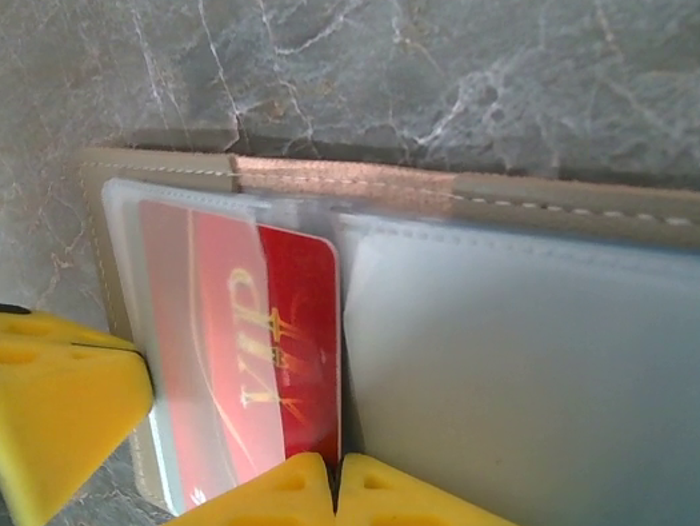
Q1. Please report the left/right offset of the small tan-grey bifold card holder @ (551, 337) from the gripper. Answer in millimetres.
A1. 26 millimetres to the right.

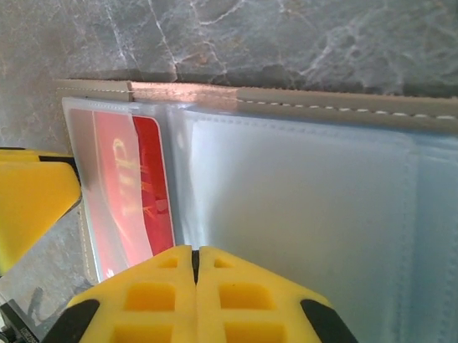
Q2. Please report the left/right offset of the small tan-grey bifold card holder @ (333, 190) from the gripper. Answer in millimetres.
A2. 28 millimetres to the right.

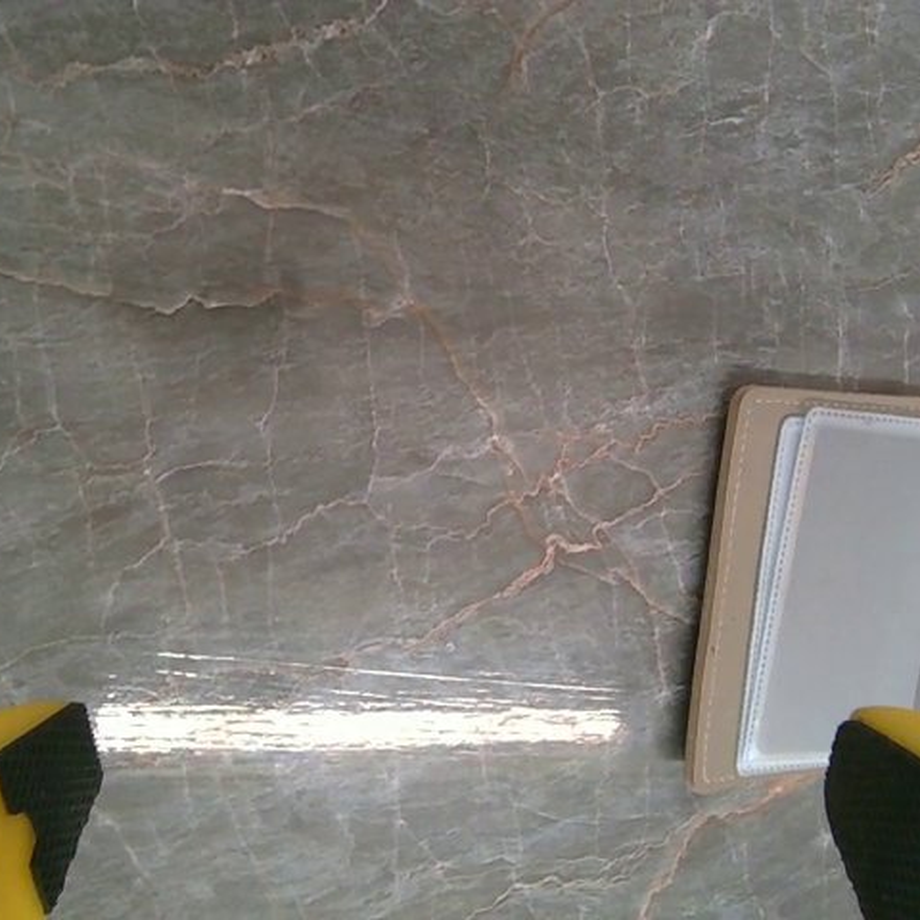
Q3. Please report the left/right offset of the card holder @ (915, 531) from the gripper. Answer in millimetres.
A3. 117 millimetres to the right.

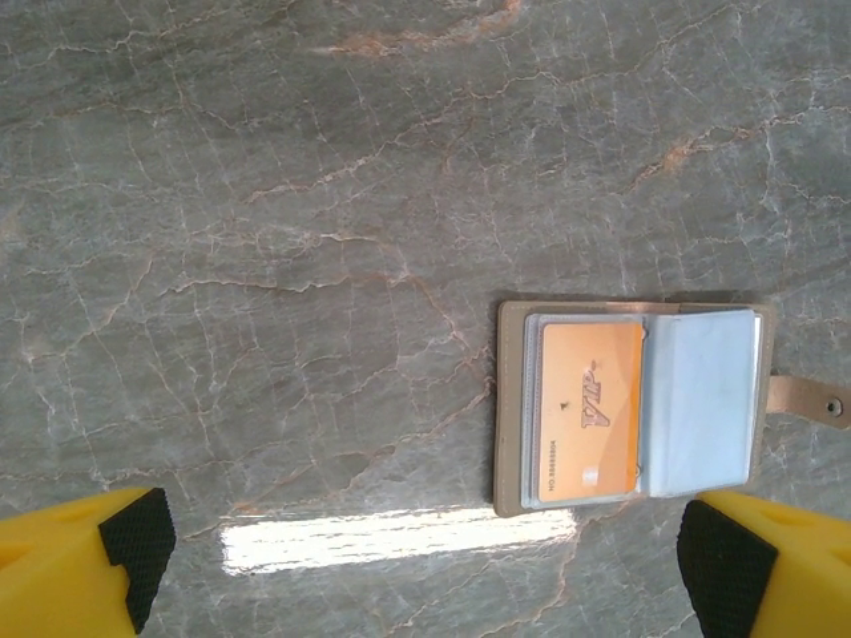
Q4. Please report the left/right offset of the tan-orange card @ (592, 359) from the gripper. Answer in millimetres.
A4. 80 millimetres to the right.

